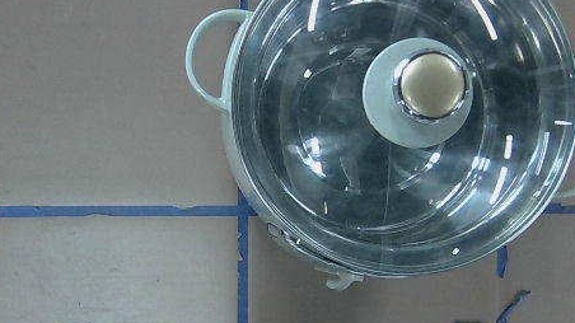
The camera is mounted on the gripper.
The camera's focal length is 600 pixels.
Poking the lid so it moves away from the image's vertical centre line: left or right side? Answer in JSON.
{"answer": "left"}
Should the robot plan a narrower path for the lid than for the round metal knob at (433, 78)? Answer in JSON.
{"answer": "no"}
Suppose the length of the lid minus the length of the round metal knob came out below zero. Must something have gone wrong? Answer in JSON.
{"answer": "yes"}
